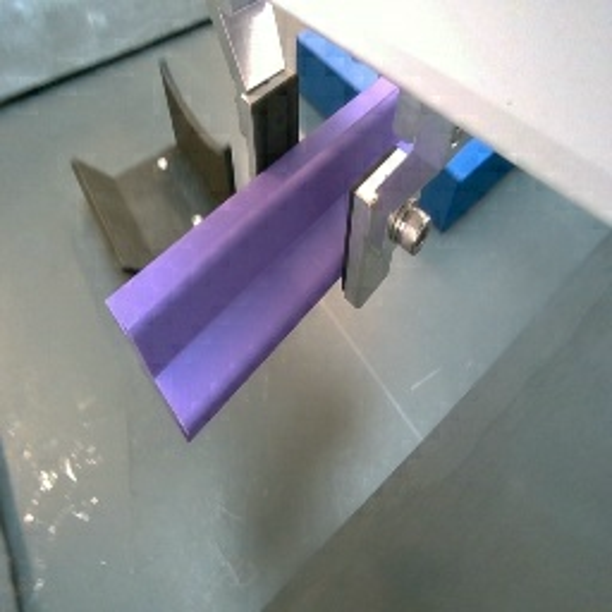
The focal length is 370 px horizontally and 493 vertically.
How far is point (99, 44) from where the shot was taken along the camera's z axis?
18.13 inches

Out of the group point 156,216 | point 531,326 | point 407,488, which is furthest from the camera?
point 156,216

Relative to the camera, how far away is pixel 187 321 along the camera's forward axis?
0.112 metres

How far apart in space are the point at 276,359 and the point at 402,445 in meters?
0.106

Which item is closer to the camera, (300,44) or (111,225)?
(111,225)

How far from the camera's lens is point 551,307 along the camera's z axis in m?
0.311

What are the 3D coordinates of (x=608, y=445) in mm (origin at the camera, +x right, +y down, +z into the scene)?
(155, 53, 186)

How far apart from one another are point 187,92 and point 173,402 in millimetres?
415

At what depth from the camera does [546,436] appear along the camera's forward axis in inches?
8.20

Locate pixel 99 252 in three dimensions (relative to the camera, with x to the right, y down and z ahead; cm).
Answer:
(-18.3, -3.7, 33.9)

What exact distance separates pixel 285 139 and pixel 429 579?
16.5 centimetres

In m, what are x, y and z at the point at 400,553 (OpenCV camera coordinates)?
(0.054, 0.099, 0.197)

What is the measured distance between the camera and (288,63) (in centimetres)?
48.1

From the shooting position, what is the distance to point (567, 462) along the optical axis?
0.622ft

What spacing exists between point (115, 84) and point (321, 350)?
0.368 m

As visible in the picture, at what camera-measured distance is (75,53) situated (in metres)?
0.450

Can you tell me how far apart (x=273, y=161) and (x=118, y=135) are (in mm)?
346

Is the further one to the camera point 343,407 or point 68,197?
point 68,197

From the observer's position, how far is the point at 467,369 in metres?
0.293

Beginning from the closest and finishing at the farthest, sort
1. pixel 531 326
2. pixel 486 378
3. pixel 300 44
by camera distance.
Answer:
1. pixel 486 378
2. pixel 531 326
3. pixel 300 44

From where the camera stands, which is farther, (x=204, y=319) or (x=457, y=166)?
(x=457, y=166)

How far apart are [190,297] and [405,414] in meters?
0.209

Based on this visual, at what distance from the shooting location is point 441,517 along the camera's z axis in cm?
20.2
